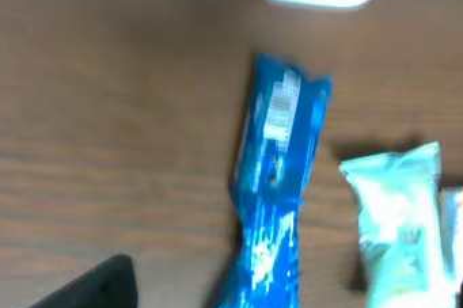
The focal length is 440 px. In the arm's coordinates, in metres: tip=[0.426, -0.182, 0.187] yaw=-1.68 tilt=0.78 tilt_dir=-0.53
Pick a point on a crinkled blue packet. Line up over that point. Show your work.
Crinkled blue packet: at (258, 304)
Spot straight below the gripper: (178, 248)
Gap right in the picture ≈ 0.041 m
Gap up in the picture ≈ -0.030 m
Picture right, in the arm's axes = (cos(yaw), sin(yaw)) = (cos(-1.68), sin(-1.68)) = (-0.109, -0.994)
Picture up, in the arm's axes = (-sin(yaw), cos(yaw)) = (0.994, -0.109)
Move = gap right × picture right + gap up × picture up = 0.041 × (-0.109, -0.994) + (-0.030) × (0.994, -0.109) = (-0.034, -0.037) m
Goal = tip + move = (0.426, -0.182) + (-0.034, -0.037) = (0.392, -0.219) m
Distance to move = √((-0.034)² + (-0.037)²) = 0.050 m
Lined up before moving (within 0.02 m)? 0.050 ≥ 0.02, so no
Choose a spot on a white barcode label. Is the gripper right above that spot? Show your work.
White barcode label: at (285, 88)
Spot straight below the gripper: (178, 248)
Gap right in the picture ≈ 0.057 m
Gap up in the picture ≈ 0.100 m
Picture right, in the arm's axes = (cos(yaw), sin(yaw)) = (cos(-1.68), sin(-1.68)) = (-0.109, -0.994)
Picture up, in the arm's axes = (-sin(yaw), cos(yaw)) = (0.994, -0.109)
Move = gap right × picture right + gap up × picture up = 0.057 × (-0.109, -0.994) + 0.100 × (0.994, -0.109) = (0.093, -0.068) m
Goal = tip + move = (0.426, -0.182) + (0.093, -0.068) = (0.519, -0.250) m
Distance to move = √(0.093² + (-0.068)²) = 0.115 m
Lined up (within 0.02 m)? 0.115 ≥ 0.02, so no
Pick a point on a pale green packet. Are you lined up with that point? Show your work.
Pale green packet: at (391, 178)
Spot straight below the gripper: (178, 248)
Gap right in the picture ≈ 0.128 m
Gap up in the picture ≈ 0.045 m
Picture right, in the arm's axes = (cos(yaw), sin(yaw)) = (cos(-1.68), sin(-1.68)) = (-0.109, -0.994)
Picture up, in the arm's axes = (-sin(yaw), cos(yaw)) = (0.994, -0.109)
Move = gap right × picture right + gap up × picture up = 0.128 × (-0.109, -0.994) + 0.045 × (0.994, -0.109) = (0.031, -0.132) m
Goal = tip + move = (0.426, -0.182) + (0.031, -0.132) = (0.457, -0.314) m
Distance to move = √(0.031² + (-0.132)²) = 0.136 m
Lined up (within 0.02 m)? 0.136 ≥ 0.02, so no
